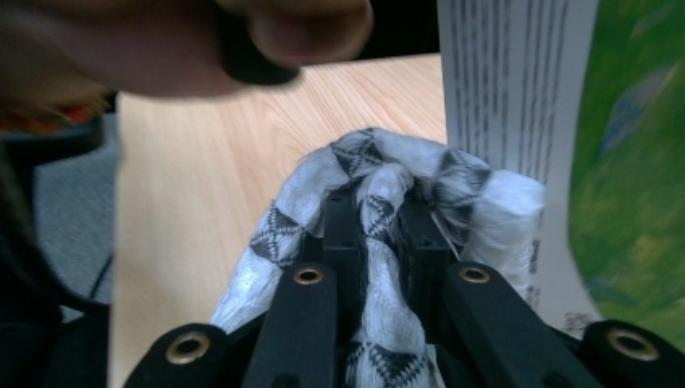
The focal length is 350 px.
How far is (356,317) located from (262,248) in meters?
0.033

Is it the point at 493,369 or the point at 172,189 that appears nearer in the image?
the point at 493,369

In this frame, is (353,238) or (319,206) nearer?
(353,238)

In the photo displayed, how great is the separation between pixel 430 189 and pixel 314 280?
0.044m

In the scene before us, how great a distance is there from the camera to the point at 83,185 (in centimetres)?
116.0

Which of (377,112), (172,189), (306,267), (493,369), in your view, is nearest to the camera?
(493,369)

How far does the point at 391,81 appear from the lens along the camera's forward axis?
0.406 metres

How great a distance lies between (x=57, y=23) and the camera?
74mm

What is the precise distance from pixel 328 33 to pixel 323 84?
12.33 inches

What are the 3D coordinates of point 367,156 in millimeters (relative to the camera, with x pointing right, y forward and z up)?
(8, 103, 11)

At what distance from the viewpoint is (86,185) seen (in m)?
1.161

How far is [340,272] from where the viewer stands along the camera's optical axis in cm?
7.5

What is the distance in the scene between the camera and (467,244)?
0.093 meters

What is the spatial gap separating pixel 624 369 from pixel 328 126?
29.5 centimetres

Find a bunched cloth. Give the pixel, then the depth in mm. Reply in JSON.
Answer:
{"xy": [378, 217], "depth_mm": 88}

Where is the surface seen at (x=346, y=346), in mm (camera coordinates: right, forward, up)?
(1, 71, -31)

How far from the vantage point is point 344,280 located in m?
0.075

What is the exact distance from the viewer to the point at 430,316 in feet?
0.252
